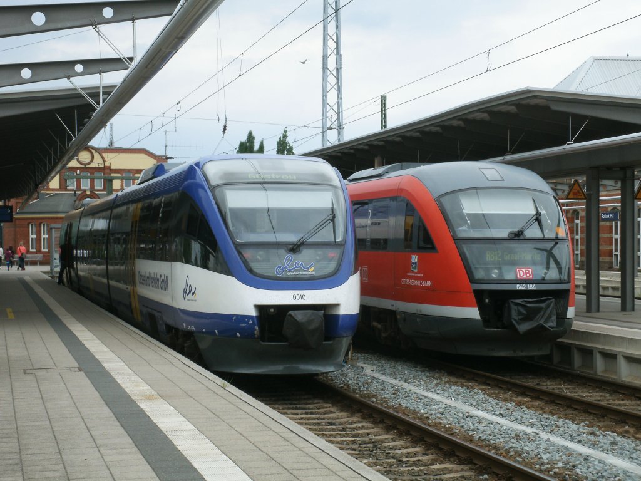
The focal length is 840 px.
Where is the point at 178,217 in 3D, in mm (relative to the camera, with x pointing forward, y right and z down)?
(11844, -2007, -331)

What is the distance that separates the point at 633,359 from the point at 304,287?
5.28 m

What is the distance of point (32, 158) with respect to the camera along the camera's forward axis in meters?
32.9

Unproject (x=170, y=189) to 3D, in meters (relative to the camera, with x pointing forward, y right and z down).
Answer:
(12.50, -2.23, -0.76)

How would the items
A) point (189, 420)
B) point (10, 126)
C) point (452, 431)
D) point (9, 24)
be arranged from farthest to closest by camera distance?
1. point (10, 126)
2. point (9, 24)
3. point (452, 431)
4. point (189, 420)

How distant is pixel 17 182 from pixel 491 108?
116 feet

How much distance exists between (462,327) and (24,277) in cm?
3475

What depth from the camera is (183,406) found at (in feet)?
25.8

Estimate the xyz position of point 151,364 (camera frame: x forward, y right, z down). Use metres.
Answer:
(10.54, -2.12, 1.55)

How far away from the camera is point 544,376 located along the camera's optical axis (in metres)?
12.8

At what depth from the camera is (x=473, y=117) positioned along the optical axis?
1700cm

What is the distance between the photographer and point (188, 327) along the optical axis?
36.9 ft

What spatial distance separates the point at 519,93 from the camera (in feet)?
50.0

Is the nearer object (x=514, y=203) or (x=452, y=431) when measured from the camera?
(x=452, y=431)

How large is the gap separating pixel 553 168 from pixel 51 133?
15.8 m

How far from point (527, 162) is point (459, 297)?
669cm

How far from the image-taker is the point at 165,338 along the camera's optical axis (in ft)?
42.5

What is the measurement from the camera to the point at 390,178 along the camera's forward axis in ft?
46.8

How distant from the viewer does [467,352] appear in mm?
12430

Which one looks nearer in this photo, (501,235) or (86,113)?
(501,235)

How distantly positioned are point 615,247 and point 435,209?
3392 centimetres

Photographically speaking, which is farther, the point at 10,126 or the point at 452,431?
the point at 10,126

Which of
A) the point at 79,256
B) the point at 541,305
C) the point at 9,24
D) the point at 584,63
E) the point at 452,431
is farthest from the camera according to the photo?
the point at 584,63
